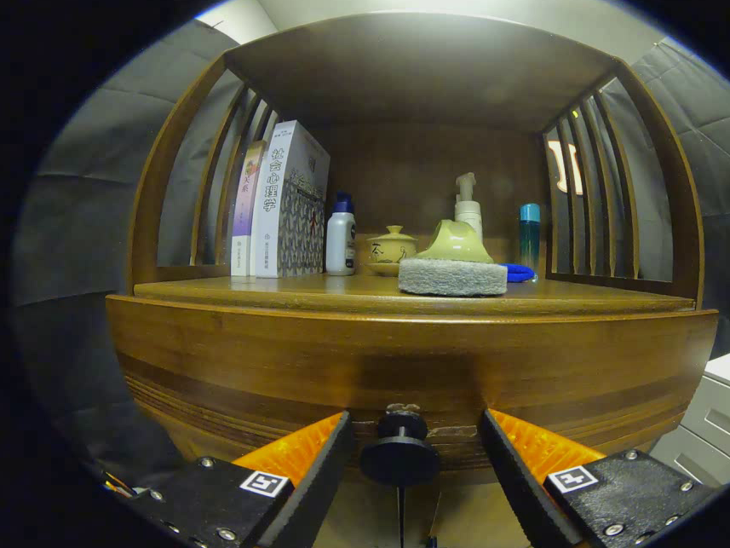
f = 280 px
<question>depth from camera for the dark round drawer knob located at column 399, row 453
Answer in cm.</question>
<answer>About 10.3 cm</answer>
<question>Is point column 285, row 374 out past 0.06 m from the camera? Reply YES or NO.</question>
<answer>YES</answer>
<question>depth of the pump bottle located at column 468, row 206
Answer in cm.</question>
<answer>About 41.5 cm</answer>
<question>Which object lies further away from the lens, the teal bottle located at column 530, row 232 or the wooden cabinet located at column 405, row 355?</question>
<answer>The teal bottle</answer>
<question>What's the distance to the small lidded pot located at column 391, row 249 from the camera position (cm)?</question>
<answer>About 39.2 cm</answer>
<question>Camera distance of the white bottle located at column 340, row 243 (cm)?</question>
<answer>About 39.6 cm</answer>
